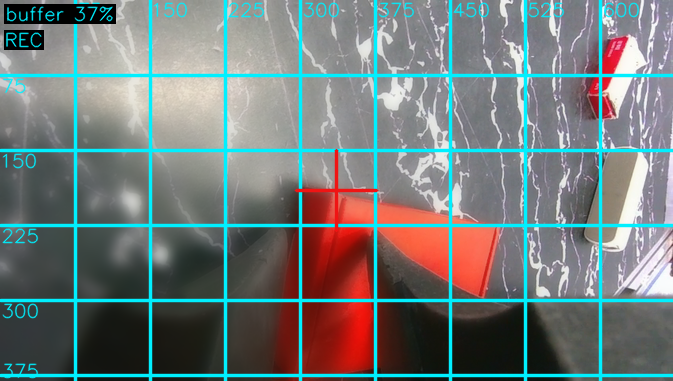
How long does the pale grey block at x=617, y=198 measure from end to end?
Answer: approx. 10.7 cm
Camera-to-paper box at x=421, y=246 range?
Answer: approx. 17.4 cm
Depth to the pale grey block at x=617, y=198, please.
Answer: approx. 34.0 cm
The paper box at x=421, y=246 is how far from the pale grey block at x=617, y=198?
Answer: approx. 29.5 cm
